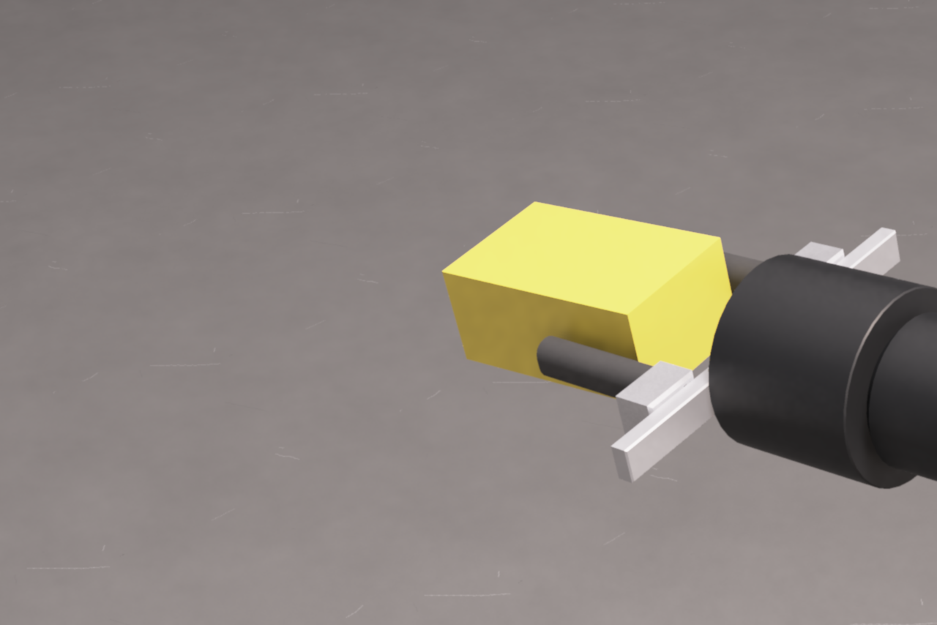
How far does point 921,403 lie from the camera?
0.556 metres

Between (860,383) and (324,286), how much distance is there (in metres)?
0.734

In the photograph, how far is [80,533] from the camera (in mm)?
1054

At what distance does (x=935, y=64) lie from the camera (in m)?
1.540

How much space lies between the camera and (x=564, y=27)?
1639mm

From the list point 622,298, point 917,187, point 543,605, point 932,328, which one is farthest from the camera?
point 917,187

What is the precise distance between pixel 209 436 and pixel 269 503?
7.7cm

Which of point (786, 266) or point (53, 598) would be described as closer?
point (786, 266)

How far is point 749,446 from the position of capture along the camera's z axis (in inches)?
24.08

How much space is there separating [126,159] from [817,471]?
0.594 m

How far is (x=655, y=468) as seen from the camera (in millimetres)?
1082

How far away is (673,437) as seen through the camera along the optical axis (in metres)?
0.596

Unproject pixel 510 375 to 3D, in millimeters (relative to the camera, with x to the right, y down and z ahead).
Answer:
(23, 35, 1172)

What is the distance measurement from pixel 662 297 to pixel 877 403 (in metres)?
0.090

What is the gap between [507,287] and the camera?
65.6 cm

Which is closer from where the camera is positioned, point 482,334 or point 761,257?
point 482,334

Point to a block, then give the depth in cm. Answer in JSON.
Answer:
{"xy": [588, 290], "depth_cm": 64.2}

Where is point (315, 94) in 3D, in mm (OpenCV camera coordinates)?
(-112, -160, 1542)
